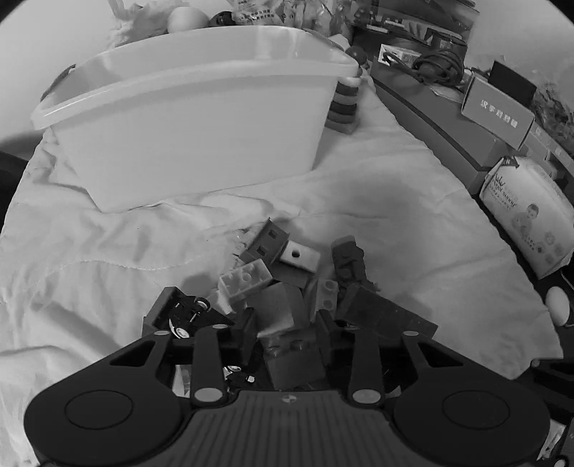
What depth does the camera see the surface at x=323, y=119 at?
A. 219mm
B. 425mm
A.
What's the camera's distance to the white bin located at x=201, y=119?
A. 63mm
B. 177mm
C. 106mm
B.
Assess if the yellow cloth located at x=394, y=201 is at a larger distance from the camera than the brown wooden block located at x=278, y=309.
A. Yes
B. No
A.
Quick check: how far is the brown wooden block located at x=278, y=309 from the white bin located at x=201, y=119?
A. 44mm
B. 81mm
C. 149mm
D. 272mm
C.
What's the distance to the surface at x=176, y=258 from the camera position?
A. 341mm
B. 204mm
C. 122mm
B.
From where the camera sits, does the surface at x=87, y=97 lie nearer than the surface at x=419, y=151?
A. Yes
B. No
A.
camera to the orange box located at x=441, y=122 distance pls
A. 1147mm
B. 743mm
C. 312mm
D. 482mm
C.
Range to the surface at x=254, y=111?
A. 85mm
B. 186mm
B.
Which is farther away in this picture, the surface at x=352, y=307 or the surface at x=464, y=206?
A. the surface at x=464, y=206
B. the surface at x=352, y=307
A.
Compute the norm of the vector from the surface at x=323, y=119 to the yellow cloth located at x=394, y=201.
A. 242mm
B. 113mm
B.
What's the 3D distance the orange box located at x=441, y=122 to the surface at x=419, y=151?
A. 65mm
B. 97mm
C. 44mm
A.
